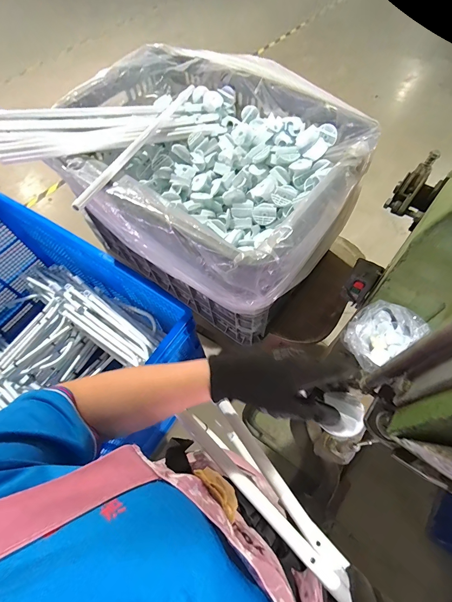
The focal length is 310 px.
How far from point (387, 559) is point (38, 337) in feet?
5.583

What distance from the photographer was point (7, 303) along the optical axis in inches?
61.14

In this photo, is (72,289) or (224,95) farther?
(72,289)

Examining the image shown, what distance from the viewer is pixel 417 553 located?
4.115 feet

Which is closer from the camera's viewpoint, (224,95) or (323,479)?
(224,95)

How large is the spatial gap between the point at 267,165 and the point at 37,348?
1042 millimetres

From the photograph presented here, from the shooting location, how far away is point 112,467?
0.716 ft

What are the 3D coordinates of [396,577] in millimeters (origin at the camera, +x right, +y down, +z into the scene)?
(696, 1129, 1250)

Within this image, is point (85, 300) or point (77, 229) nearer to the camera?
point (85, 300)

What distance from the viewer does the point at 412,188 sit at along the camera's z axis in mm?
578

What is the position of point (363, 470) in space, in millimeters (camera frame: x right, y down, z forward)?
(654, 805, 1455)

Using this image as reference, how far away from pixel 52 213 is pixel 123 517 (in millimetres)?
2449

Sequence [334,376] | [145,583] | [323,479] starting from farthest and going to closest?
[323,479] → [334,376] → [145,583]

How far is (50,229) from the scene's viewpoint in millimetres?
1266

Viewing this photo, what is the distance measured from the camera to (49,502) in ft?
0.602

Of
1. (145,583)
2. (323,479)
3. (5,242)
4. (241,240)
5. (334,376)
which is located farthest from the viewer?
(5,242)

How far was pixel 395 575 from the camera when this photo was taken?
49.40 inches

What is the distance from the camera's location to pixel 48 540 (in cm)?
16.5

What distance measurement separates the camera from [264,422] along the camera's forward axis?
1.281m

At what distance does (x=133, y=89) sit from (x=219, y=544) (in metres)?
0.986

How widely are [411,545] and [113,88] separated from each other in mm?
1949

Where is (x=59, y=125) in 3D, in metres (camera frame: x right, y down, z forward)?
(-0.347, -0.366, 0.638)

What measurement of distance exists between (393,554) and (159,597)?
1629 millimetres
